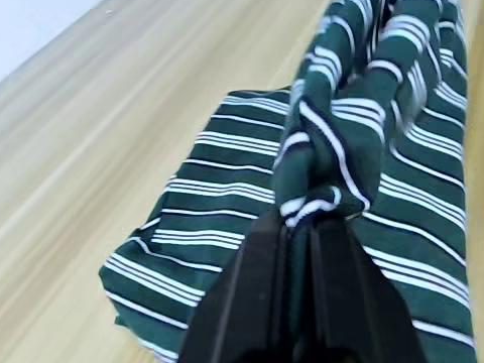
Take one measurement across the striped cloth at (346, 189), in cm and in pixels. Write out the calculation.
Physical size ≈ 19.5 cm
Endpoints: (159, 198), (463, 184)
Size in the image = √((463 - 159)² + (198 - 184)²) = 304 px
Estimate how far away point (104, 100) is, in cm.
39.3
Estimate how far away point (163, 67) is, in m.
0.394
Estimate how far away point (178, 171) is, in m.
0.237
